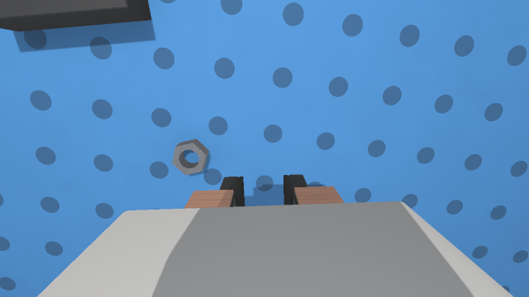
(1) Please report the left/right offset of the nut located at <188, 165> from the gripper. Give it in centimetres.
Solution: left 7.9 cm
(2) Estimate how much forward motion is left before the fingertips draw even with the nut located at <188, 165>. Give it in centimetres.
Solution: ~12.3 cm
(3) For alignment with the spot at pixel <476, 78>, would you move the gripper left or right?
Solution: right
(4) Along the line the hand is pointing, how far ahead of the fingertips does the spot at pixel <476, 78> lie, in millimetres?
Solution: ~138 mm
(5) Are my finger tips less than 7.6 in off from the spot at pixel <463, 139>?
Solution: no
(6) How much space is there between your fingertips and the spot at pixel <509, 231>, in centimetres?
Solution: ~37.1 cm
